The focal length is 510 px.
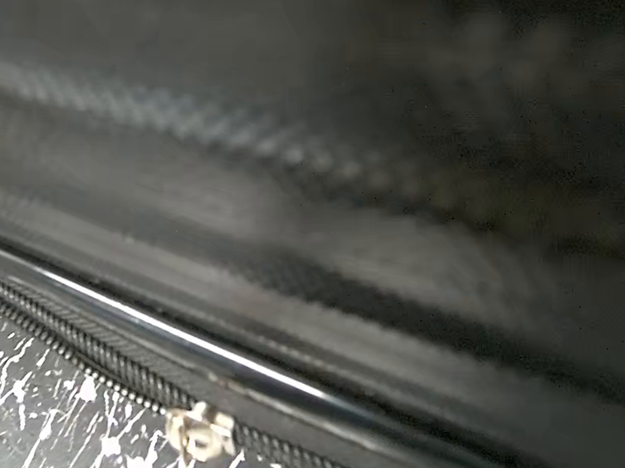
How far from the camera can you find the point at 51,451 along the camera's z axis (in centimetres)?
18.3

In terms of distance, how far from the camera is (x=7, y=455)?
181mm

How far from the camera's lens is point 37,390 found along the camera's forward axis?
192 mm

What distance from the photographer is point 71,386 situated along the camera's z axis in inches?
7.61

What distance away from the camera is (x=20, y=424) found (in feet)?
0.612

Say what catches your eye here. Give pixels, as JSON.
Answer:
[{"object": "zippers", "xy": [30, 315]}, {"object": "silver slider", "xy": [201, 434]}]

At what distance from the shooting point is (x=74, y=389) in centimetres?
19.3
